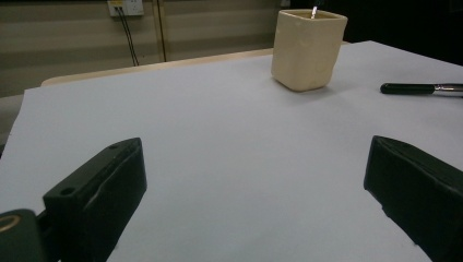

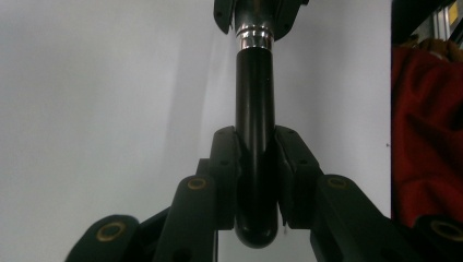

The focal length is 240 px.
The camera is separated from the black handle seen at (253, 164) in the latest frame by 8.6 cm.
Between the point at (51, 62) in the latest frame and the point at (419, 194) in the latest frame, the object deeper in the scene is the point at (419, 194) in the latest frame.
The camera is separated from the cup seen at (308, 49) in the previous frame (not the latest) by 33.2 cm.
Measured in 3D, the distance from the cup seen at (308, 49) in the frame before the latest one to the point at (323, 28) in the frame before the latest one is 3.2 cm.
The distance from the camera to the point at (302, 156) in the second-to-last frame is 25.4 cm.
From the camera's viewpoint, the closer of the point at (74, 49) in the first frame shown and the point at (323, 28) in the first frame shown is the point at (323, 28) in the first frame shown.
